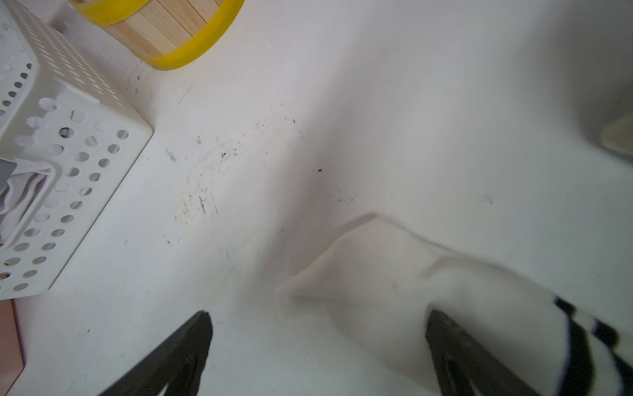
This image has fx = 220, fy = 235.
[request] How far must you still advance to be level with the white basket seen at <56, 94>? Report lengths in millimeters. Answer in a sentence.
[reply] Along the tool axis, the white basket seen at <56, 94> sits beyond the tool tip by 100mm.
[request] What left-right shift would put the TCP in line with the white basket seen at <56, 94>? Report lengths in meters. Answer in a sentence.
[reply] Centering the tool tip on the white basket seen at <56, 94> calls for a sideways translation of 0.181m to the left.
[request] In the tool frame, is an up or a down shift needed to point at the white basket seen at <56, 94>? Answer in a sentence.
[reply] To aim directly at the white basket seen at <56, 94>, the end effector must shift, in its own frame, up.
